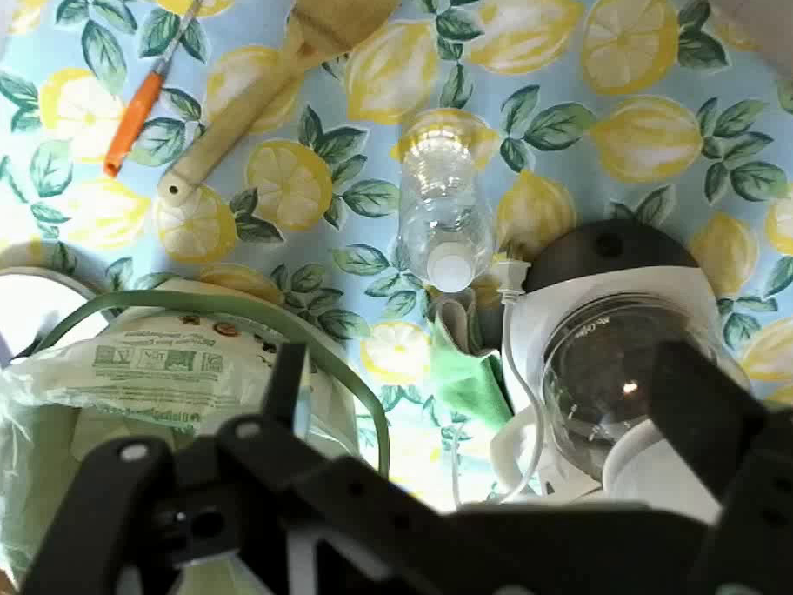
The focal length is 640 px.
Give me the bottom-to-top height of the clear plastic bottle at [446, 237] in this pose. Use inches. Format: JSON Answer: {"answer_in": 7.4}
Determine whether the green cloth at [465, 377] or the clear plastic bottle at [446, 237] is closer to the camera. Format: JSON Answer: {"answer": "clear plastic bottle"}
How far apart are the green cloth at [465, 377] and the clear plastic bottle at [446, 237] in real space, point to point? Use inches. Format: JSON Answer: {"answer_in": 9.5}
